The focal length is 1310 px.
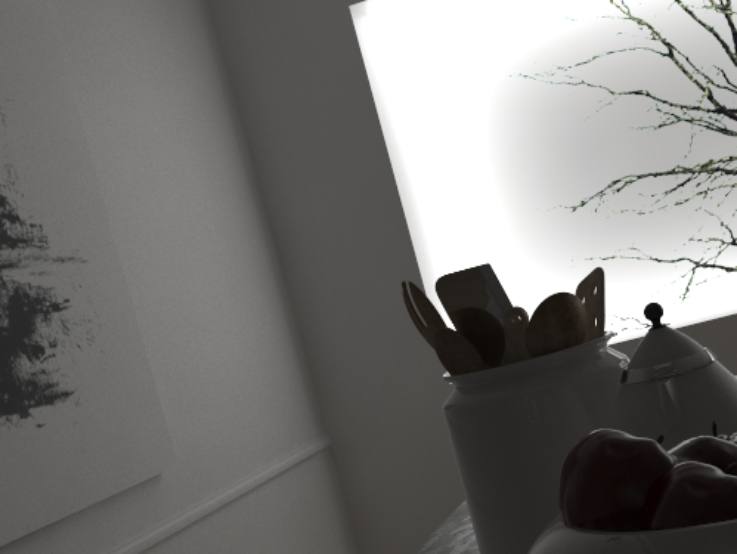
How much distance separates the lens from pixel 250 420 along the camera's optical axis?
12.6 feet

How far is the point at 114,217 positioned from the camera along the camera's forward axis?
3405mm

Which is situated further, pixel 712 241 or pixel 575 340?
pixel 712 241

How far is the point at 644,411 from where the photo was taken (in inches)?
35.6

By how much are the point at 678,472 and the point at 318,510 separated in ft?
11.8

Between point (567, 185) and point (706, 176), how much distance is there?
1.56 feet

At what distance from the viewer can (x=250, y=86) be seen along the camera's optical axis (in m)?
4.40

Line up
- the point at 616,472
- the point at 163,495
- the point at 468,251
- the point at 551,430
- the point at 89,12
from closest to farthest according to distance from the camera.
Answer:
1. the point at 616,472
2. the point at 551,430
3. the point at 163,495
4. the point at 89,12
5. the point at 468,251

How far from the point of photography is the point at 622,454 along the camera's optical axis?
628 millimetres

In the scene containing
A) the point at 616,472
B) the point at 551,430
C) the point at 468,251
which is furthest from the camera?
the point at 468,251

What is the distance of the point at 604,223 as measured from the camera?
449cm

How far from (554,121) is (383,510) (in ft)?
4.76

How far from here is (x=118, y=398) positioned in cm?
309

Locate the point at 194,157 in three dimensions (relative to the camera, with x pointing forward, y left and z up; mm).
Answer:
(3972, 510, 350)

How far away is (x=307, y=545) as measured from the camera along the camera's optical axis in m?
3.99

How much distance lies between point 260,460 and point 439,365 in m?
0.73

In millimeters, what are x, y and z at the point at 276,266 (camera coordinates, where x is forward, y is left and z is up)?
(4365, 297, 32)

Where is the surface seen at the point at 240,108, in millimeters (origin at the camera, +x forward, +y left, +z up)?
(4411, 417, 550)

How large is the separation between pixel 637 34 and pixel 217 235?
159cm

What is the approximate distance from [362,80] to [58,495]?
77.8 inches

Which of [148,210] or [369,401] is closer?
[148,210]

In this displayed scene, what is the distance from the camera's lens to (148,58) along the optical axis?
386 cm

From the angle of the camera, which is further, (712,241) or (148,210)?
(712,241)
